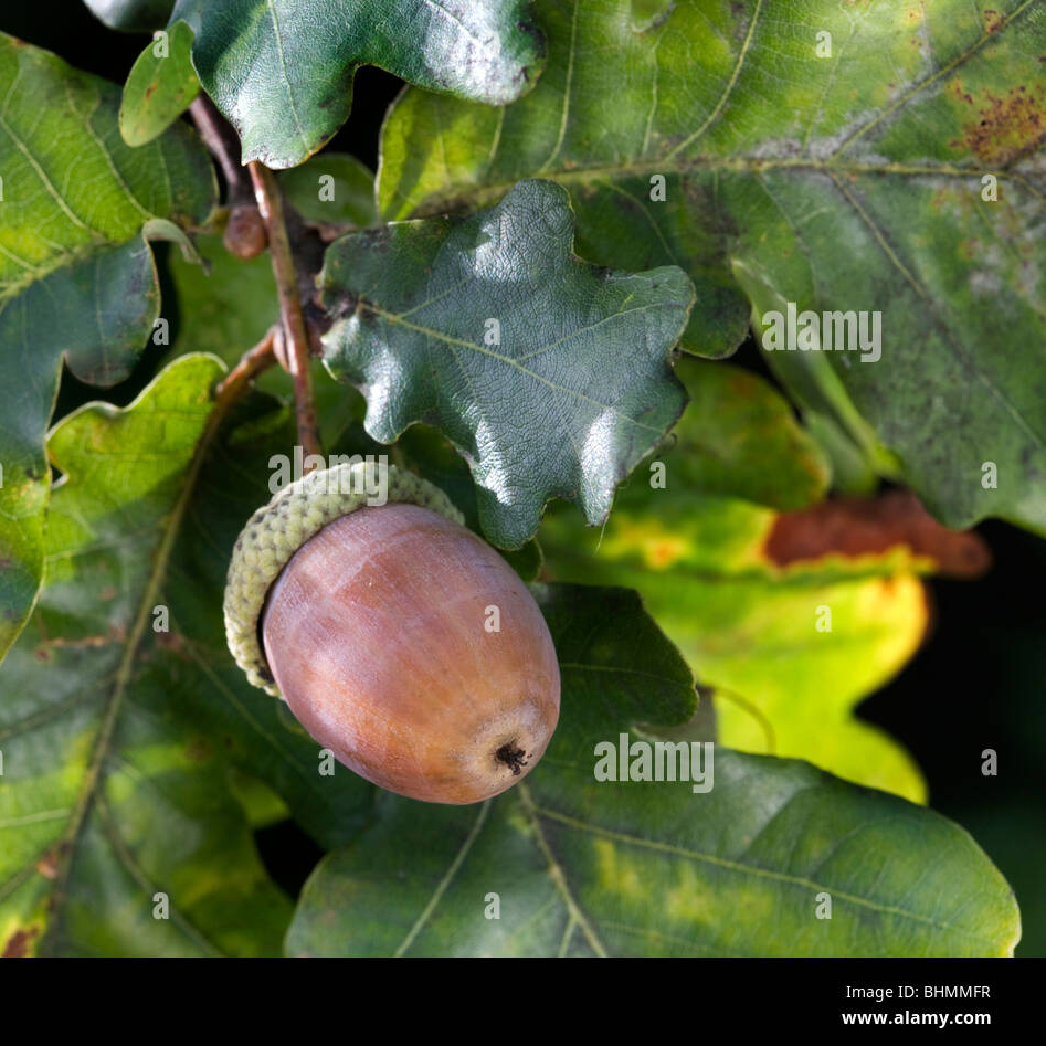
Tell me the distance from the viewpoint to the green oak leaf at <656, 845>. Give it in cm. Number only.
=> 15.3
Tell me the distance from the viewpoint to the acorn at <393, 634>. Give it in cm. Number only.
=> 13.3
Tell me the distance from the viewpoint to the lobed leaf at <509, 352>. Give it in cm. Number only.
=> 13.5
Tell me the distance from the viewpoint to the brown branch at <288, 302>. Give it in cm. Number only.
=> 14.6
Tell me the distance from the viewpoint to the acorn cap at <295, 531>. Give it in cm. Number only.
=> 14.2
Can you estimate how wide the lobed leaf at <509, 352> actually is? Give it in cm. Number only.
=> 2.4
